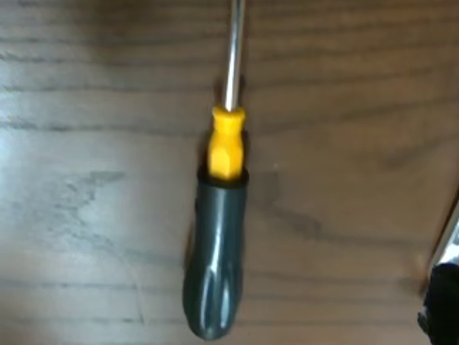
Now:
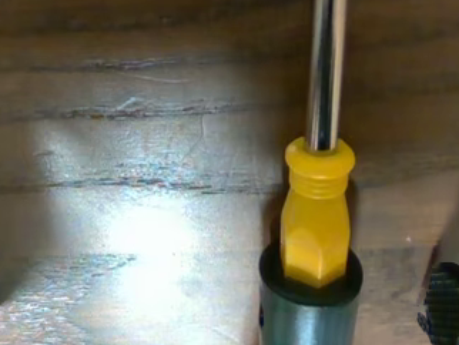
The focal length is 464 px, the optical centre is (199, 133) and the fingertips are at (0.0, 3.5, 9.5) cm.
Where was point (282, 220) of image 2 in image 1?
[209, 146]
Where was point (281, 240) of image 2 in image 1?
[208, 156]
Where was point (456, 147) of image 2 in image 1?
[297, 116]
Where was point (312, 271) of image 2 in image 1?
[224, 171]
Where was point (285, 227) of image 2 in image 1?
[210, 149]
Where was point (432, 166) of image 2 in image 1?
[286, 125]
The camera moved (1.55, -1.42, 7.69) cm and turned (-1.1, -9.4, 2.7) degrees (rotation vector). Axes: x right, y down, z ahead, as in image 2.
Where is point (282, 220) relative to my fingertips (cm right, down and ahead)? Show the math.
Same point in image 1: (209, 146)
Lens distortion: small
Corrected for the turn = (209, 146) rotated by (1.1, 9.4, -2.7) degrees = (286, 135)
Disparity in y = 135 - 220 = -85 px
Pixels from centre = 135 - 133 = 2 px
Depth = (focal length * move down - pixels from centre * move ahead) / disparity = (464 * (-1.42) - 2 * 7.69) / (-85) = (-658.88 - 15.38) / (-85) = -674.26 / (-85) = 7.9 cm
Right of the camera = (x - centre x) * depth / focal length = (282 - 199) * 7.9 / 464 = 1.4 cm
Down from the camera = (y - centre y) * depth / focal length = (220 - 133) * 7.9 / 464 = 1.5 cm
Offset = (right, down, depth) - fingertips = (1.4, 1.5, 7.9) - (0.0, 3.5, 9.5) = (1.4, -2.0, -1.6) cm
Between the fingers? no
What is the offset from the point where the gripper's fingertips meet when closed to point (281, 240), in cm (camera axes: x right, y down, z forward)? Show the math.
Same point in image 1: (208, 156)
Lens distortion: small
Corrected for the turn = (208, 156) rotated by (1.1, 9.4, -2.7) degrees = (286, 145)
Disparity in y = 145 - 240 = -95 px
Pixels from centre = 145 - 133 = 12 px
Depth = (focal length * move down - pixels from centre * move ahead) / disparity = (464 * (-1.42) - 12 * 7.69) / (-95) = (-658.88 - 92.28) / (-95) = -751.16 / (-95) = 7.9 cm
Right of the camera = (x - centre x) * depth / focal length = (281 - 199) * 7.9 / 464 = 1.4 cm
Down from the camera = (y - centre y) * depth / focal length = (240 - 133) * 7.9 / 464 = 1.8 cm
Offset = (right, down, depth) - fingertips = (1.4, 1.8, 7.9) - (0.0, 3.5, 9.5) = (1.4, -1.7, -1.6) cm
Between the fingers? no
